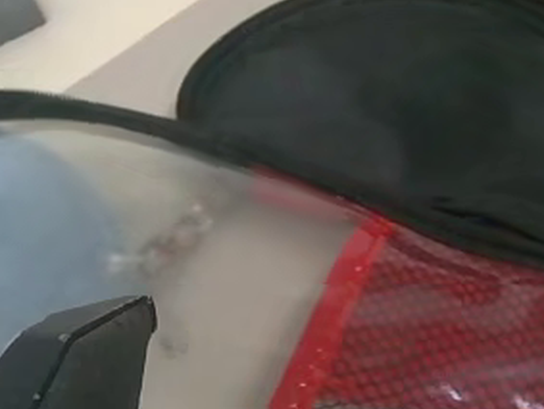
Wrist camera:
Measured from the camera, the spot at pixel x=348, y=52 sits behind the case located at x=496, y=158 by 7.5cm.
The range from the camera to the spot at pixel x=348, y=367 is 21.6cm.
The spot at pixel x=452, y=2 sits 35.9cm from the camera.
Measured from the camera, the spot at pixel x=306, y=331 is 23.2cm away.
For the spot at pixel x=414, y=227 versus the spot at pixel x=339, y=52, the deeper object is the spot at pixel x=339, y=52.
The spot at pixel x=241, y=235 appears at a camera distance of 28.2cm.
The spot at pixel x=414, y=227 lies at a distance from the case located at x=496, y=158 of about 5.1cm.
